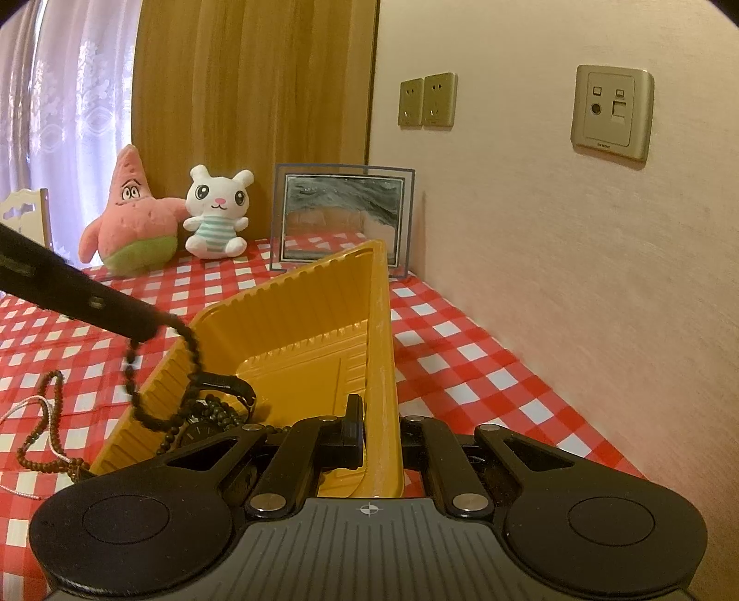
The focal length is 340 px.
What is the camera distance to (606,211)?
243 mm

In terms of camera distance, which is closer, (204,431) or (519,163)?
(204,431)

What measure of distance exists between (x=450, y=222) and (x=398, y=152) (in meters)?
0.209

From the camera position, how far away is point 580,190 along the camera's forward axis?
0.872 feet

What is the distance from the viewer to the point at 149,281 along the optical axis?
0.516 meters

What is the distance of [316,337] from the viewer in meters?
0.309

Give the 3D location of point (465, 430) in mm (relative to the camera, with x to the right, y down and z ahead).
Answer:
(87, 99, 282)

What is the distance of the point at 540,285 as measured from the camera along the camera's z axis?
1.107ft

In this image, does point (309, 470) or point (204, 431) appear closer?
point (309, 470)

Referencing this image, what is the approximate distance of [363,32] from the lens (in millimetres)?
556

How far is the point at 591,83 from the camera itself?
0.210 metres

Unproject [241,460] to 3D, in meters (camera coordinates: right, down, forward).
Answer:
(-0.028, 0.032, 0.068)

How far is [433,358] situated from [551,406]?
14.0 cm

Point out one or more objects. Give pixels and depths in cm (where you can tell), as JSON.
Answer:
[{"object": "pink star toy", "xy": [130, 217], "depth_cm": 47.5}, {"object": "black watch", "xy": [227, 384], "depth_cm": 23.2}, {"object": "bead bracelet", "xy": [194, 352]}, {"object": "white bunny toy", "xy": [217, 213], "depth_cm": 56.2}]

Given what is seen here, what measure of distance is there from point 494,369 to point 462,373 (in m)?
0.040

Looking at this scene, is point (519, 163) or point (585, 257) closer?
point (585, 257)

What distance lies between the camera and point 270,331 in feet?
1.089

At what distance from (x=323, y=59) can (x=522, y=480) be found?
77.2cm
